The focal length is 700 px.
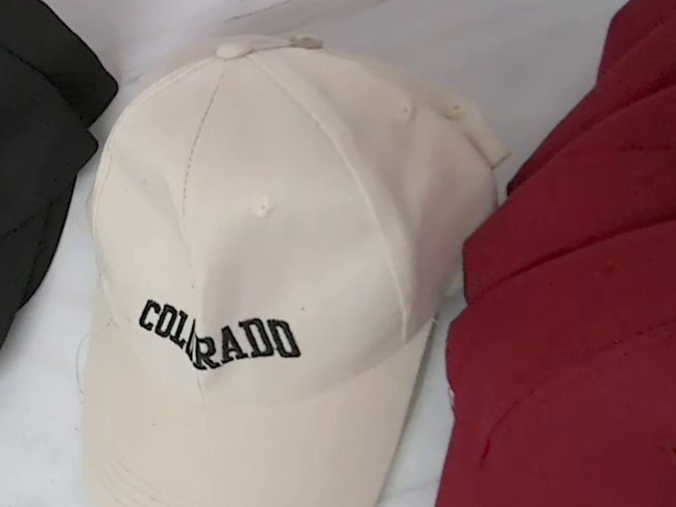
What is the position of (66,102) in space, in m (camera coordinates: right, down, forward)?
(-0.161, -0.087, 0.401)

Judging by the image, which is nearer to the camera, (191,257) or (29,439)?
(191,257)

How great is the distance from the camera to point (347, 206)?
0.28 metres

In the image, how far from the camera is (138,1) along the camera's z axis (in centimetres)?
45.2

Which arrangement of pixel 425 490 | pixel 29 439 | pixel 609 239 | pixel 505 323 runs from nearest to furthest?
pixel 609 239, pixel 505 323, pixel 425 490, pixel 29 439

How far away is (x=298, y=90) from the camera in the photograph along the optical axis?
0.28 meters

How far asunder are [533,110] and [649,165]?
4.56 inches

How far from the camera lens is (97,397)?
0.36 m

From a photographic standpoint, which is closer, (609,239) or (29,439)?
(609,239)

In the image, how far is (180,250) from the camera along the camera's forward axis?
290 millimetres

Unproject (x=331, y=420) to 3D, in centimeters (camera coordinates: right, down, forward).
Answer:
(-0.5, 7.0, 32.8)

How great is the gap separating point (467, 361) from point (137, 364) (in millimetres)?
149

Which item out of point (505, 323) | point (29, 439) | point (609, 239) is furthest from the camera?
point (29, 439)

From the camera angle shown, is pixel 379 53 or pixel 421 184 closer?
pixel 421 184

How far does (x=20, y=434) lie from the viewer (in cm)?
38.2

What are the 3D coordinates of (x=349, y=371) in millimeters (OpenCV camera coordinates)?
(2, 49, 327)

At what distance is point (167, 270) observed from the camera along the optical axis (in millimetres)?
308

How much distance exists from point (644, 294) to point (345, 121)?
0.346 feet

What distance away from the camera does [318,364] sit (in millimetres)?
318

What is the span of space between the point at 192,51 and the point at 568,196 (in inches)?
9.38

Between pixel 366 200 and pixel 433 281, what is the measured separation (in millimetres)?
57

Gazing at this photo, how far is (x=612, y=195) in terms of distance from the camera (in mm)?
279
